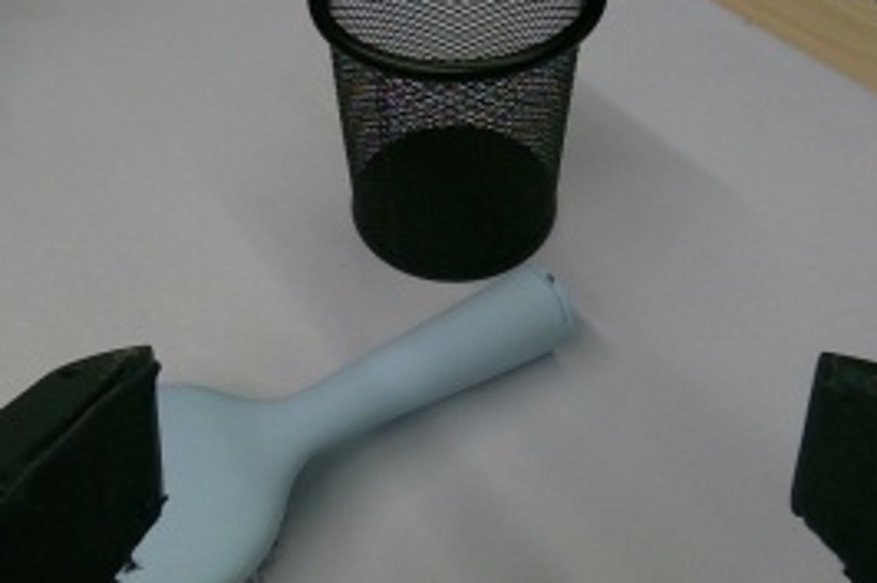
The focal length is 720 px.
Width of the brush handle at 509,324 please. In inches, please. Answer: 0.9 in
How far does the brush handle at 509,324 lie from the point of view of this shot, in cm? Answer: 23.3 cm
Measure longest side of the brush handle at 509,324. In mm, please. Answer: 99 mm
